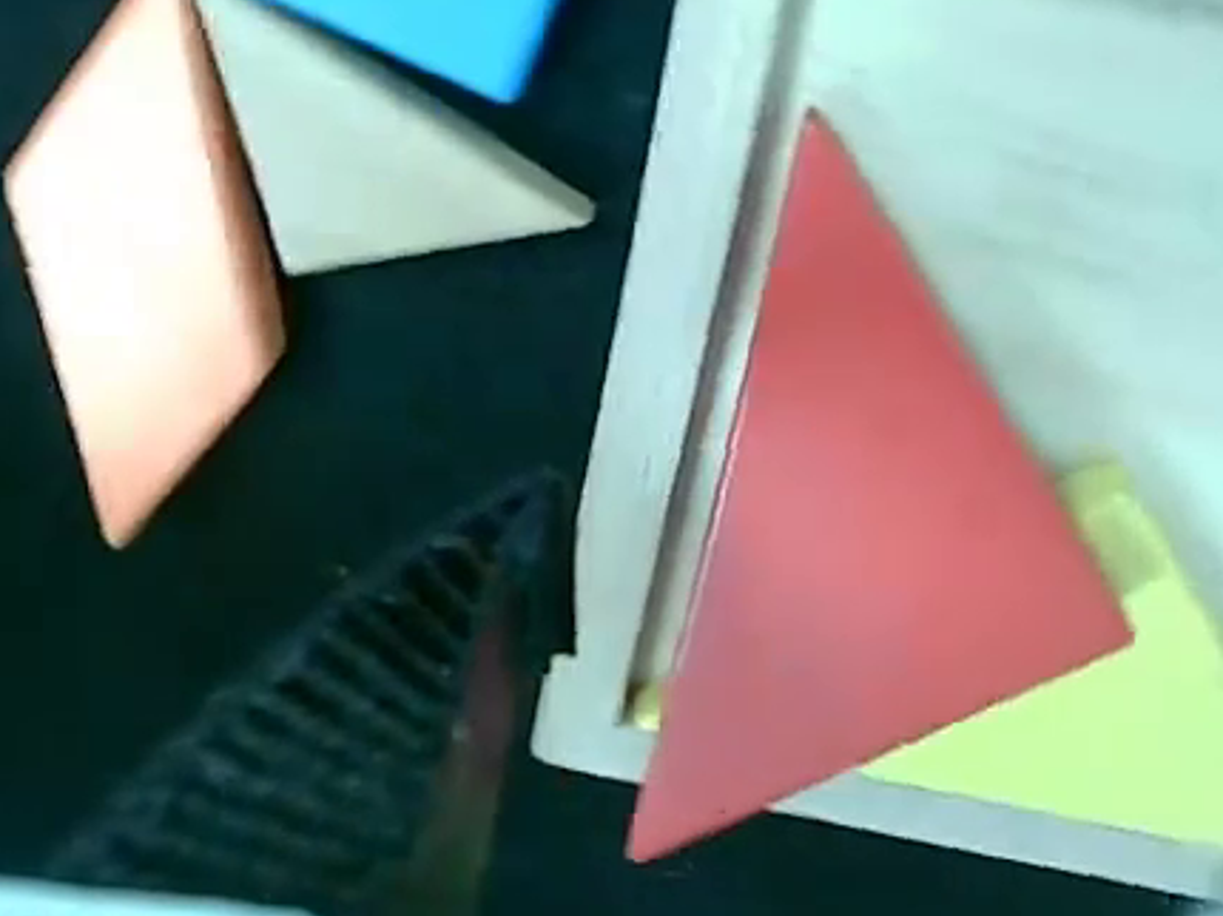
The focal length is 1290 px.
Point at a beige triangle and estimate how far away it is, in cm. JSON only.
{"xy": [351, 157], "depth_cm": 14.6}
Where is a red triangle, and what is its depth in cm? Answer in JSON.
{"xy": [868, 504], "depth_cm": 15.7}
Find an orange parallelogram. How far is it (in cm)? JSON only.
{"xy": [137, 260], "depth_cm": 15.4}
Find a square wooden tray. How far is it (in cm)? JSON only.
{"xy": [1221, 274], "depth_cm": 14.9}
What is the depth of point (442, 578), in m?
0.112
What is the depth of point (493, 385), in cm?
16.4
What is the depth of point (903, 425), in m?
0.154
